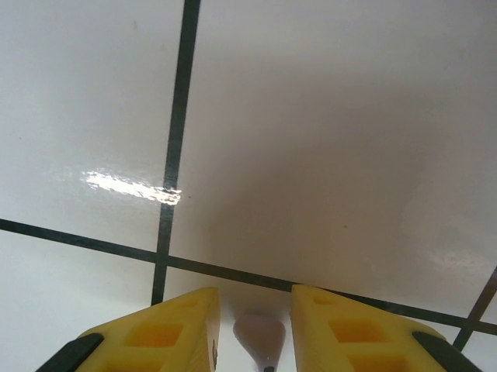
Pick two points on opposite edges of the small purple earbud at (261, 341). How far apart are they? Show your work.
True size ≈ 1.5 cm
Endpoints: (235, 336), (282, 346)
Size in the image = √((282 - 235)² + (346 - 336)²) = 48 px
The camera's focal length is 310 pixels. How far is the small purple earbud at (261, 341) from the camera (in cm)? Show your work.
Depth = focal length × true size / size in the image = 310 × 1.5 / 48 = 9.7 cm
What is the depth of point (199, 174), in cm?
8.6
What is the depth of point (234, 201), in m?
0.088
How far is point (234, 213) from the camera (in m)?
0.090
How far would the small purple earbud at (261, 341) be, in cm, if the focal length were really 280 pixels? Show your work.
Depth = focal length × true size / size in the image = 280 × 1.5 / 48 = 8.8 cm
